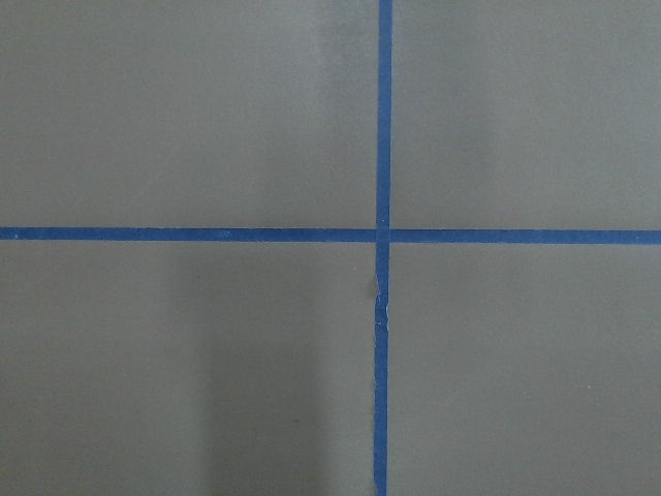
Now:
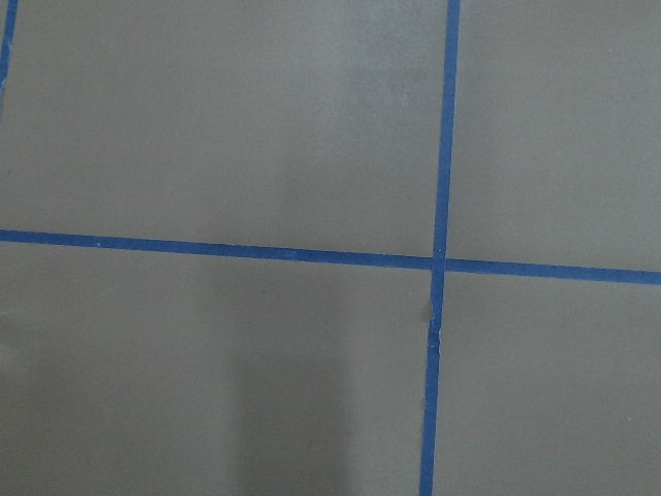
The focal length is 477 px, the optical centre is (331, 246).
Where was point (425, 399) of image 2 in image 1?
[374, 379]
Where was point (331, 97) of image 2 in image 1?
[258, 61]
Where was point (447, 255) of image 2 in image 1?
[391, 226]
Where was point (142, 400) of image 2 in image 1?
[77, 398]
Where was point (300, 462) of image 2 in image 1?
[247, 452]
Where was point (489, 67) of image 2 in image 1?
[427, 18]
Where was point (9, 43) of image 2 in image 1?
out of view
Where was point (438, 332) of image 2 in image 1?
[385, 308]
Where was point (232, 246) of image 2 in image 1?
[162, 229]
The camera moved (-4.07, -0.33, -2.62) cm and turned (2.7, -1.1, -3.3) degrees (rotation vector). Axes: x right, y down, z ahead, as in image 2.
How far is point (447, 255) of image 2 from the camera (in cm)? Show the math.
Match in image 1: (391, 226)
Lens distortion: small
Corrected for the turn = (391, 226) rotated by (-2.7, 1.1, 3.3) degrees = (401, 252)
Disparity in x = 401 − 447 = -46 px
Pixels from centre = 401 − 331 = 70 px
Depth = (focal length × move right − pixels from centre × move ahead) ÷ disparity = (477 × (-4.07) − 70 × (-2.62)) ÷ (-46) = (-1941.39 − (-183.4)) ÷ (-46) = -1757.99 ÷ (-46) = 38.2 cm
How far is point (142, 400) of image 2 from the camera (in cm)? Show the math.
Match in image 1: (77, 398)
Lens distortion: small
Corrected for the turn = (77, 398) rotated by (-2.7, 1.1, 3.3) degrees = (76, 407)
Disparity in x = 76 − 142 = -66 px
Pixels from centre = 76 − 331 = -255 px
Depth = (focal length × move right − pixels from centre × move ahead) ÷ disparity = (477 × (-4.07) − (-255) × (-2.62)) ÷ (-66) = (-1941.39 − 668.1) ÷ (-66) = -2609.49 ÷ (-66) = 39.5 cm
